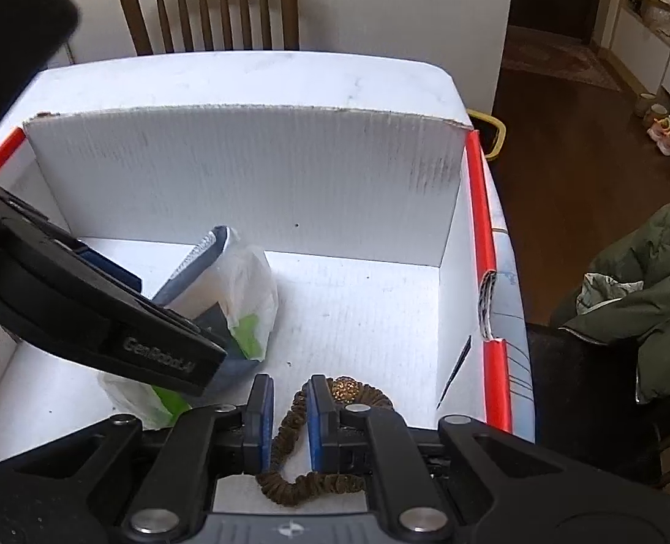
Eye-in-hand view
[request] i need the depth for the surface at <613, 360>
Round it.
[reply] 57 cm.
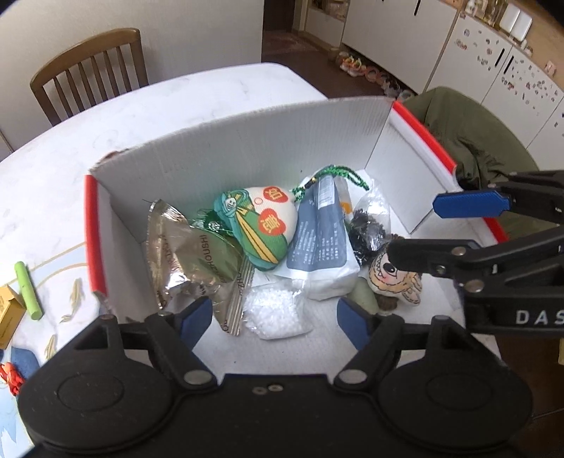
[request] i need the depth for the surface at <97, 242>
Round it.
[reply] 13 cm.
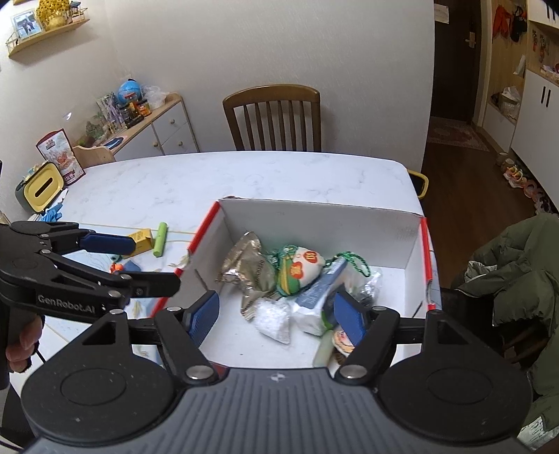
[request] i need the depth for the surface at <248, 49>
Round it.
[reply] 100 cm.
